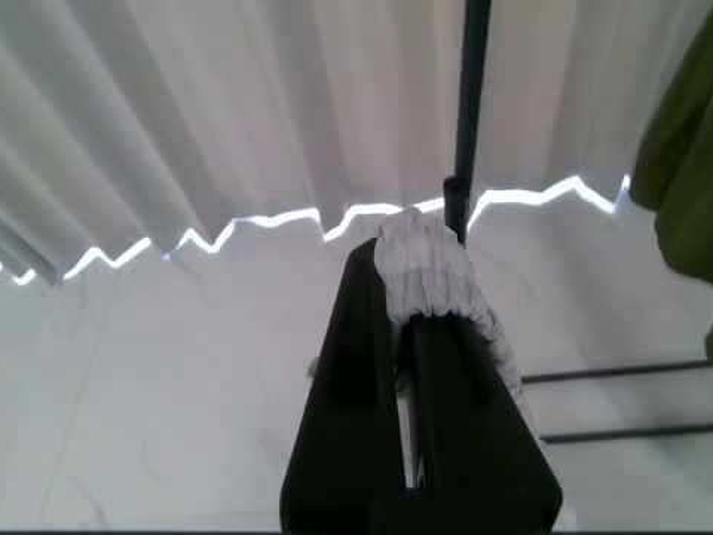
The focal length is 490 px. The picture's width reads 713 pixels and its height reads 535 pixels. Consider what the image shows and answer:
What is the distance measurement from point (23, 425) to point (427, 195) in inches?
49.07

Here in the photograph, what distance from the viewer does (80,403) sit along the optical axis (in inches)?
47.48

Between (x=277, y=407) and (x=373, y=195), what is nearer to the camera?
(x=277, y=407)

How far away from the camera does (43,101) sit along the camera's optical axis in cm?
109.8

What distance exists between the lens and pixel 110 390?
47.97 inches

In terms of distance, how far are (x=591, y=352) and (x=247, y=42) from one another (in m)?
1.046

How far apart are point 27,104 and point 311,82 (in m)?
0.668

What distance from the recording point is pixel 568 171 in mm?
1377

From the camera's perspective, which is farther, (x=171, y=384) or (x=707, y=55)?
(x=171, y=384)

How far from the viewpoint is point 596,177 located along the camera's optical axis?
136.4 centimetres

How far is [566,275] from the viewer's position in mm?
1254

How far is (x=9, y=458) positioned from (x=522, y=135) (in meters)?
1.524

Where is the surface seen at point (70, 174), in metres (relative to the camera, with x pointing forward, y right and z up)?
(1.268, -0.766, 0.248)

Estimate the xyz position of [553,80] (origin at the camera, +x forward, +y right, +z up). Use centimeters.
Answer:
(114.0, 46.3, 43.8)

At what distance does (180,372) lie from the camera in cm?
122.6

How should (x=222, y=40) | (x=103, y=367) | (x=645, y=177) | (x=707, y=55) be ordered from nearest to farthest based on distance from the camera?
(x=707, y=55), (x=645, y=177), (x=222, y=40), (x=103, y=367)

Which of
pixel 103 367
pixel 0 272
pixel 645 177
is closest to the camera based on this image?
pixel 645 177

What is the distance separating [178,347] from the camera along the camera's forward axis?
127.2cm

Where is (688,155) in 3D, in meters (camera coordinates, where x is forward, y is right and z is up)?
(0.689, 0.472, 0.159)

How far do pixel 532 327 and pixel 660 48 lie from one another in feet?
2.253

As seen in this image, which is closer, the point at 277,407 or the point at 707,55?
the point at 707,55

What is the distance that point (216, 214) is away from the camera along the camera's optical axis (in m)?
1.445

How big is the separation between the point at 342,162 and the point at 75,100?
0.675 metres
